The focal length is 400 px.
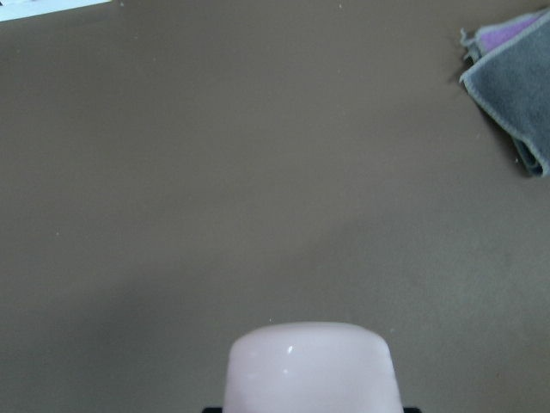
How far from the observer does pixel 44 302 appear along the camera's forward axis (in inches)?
10.45

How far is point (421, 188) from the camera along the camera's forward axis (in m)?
0.311

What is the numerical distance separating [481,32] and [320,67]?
5.59 inches

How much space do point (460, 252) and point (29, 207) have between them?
31.6 centimetres

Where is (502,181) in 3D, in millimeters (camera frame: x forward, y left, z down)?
(320, -183, -19)

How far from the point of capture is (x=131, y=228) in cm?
28.1

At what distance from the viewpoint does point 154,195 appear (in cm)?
28.7

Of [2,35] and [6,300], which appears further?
[2,35]

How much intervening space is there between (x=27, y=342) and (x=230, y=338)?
0.436ft

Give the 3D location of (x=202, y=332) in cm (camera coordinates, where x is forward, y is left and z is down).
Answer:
(27.4, 5.1, 8.8)

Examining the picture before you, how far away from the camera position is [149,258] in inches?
10.97

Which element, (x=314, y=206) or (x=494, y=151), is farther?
(x=494, y=151)

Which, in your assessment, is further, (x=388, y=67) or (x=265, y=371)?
(x=388, y=67)

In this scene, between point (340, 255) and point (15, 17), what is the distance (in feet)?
0.985

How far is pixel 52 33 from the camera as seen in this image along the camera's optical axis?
0.298m

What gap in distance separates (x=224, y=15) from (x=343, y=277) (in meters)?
0.225

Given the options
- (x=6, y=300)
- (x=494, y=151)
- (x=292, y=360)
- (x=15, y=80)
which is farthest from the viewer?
(x=494, y=151)

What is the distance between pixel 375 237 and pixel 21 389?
0.854ft

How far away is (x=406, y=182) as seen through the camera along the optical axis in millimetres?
311

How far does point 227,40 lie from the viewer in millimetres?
314

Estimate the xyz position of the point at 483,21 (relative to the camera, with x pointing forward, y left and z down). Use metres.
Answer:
(0.344, -0.180, -0.159)

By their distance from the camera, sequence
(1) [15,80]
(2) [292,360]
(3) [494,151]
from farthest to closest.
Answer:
(3) [494,151] > (1) [15,80] > (2) [292,360]

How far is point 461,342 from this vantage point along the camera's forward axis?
293 mm
